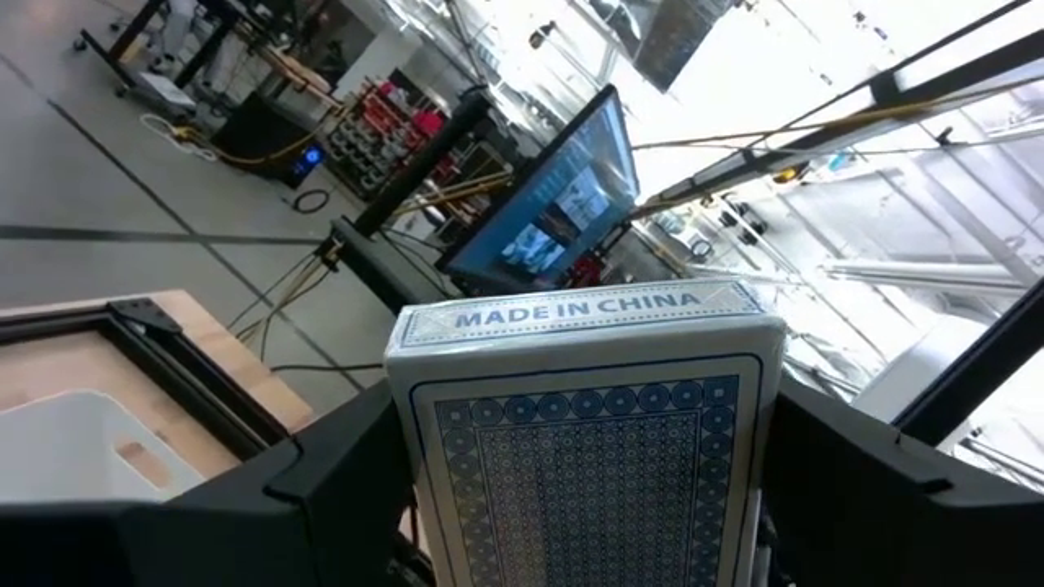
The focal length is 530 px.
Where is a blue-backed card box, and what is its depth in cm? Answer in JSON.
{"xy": [584, 397], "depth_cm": 8.6}
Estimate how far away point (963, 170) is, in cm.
240.8
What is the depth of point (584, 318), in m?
0.088
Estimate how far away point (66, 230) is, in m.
2.152
